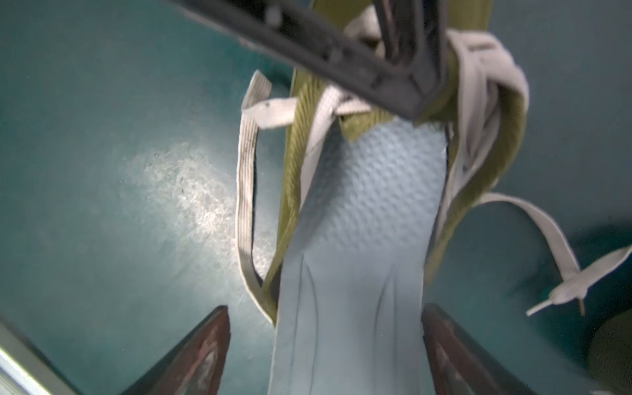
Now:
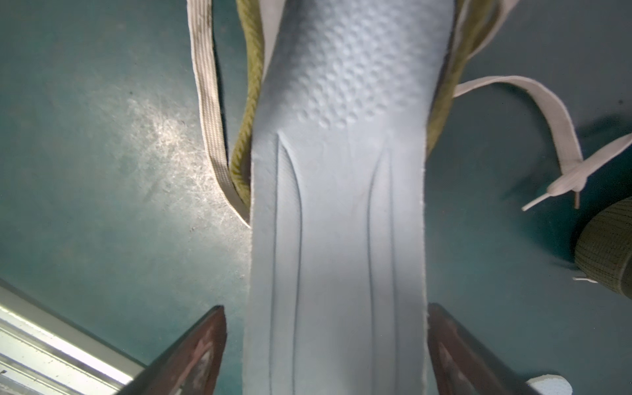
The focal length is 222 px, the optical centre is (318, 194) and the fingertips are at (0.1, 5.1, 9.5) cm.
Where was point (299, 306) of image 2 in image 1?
out of view
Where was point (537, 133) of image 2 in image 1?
[535, 241]
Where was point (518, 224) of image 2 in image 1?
[526, 324]
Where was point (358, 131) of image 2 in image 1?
[368, 256]
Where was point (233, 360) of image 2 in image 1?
out of view
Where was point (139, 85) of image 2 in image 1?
[191, 185]
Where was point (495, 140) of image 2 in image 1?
[495, 246]
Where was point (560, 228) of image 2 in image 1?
[569, 333]
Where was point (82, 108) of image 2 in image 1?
[141, 200]
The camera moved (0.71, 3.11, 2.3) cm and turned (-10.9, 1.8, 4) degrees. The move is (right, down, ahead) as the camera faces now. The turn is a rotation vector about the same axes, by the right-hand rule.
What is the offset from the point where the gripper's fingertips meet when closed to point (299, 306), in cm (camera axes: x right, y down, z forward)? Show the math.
In image 1: out of view, so can't triangulate
Depth ~ 7.9 cm
Right of the camera ~ -0.7 cm
Down from the camera ~ 3.7 cm
From the fingertips = (right, down, depth) - fingertips = (-0.7, 3.7, 7.9) - (0.1, 5.1, 9.5) = (-0.8, -1.4, -1.6) cm
Between the fingers? no
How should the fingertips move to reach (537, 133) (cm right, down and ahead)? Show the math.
In image 1: (535, 241)
Lens distortion: small, but non-square pixels can throw off triangulation
Depth ~ 16.5 cm
Right of the camera ~ 16.3 cm
Down from the camera ~ -4.2 cm
From the fingertips = (right, down, depth) - fingertips = (16.3, -4.2, 16.5) - (0.1, 5.1, 9.5) = (16.2, -9.3, 7.0) cm
Between the fingers? no
